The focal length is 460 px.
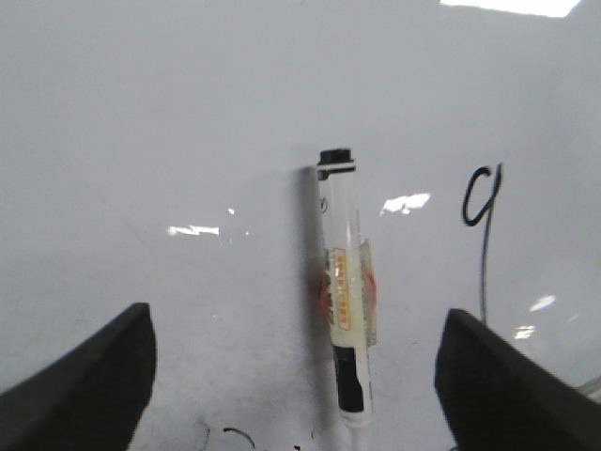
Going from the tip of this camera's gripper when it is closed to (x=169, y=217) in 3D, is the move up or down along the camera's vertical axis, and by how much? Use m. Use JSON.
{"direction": "up", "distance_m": 0.029}

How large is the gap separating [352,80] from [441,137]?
0.202ft

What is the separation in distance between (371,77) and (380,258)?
88 mm

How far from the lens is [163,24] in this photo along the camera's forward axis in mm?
176

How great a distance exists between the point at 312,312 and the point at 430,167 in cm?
9.7

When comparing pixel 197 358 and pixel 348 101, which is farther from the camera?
pixel 348 101

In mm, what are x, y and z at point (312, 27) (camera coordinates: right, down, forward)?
(5, -78, 204)

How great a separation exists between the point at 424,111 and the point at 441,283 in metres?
0.093

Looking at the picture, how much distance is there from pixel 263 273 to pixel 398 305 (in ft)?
0.257

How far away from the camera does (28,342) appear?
0.555 ft

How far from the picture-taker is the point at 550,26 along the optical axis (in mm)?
277

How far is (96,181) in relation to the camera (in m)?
0.173

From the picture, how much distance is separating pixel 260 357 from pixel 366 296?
0.055 m

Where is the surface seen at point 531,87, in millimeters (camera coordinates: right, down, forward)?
(135, -70, 274)

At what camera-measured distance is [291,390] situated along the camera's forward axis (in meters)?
0.215

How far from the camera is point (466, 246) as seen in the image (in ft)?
0.848

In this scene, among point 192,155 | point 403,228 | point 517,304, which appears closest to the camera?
point 192,155

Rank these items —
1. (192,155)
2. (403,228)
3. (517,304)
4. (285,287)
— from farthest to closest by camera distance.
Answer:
(517,304) → (403,228) → (285,287) → (192,155)

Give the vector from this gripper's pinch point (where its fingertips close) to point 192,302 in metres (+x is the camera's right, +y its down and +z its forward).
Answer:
(-0.045, 0.007, 0.076)

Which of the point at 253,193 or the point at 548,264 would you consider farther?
the point at 548,264

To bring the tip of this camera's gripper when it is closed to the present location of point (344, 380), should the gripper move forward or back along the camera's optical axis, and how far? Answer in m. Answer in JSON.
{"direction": "forward", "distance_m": 0.078}

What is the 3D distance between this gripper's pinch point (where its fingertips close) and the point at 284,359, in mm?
103

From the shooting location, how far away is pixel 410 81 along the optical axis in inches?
9.08

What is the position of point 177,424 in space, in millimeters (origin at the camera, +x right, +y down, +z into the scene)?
(-51, 91, 195)

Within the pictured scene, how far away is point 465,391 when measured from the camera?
3.86 inches

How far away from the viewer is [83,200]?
0.565 feet

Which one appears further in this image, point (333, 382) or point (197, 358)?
point (333, 382)
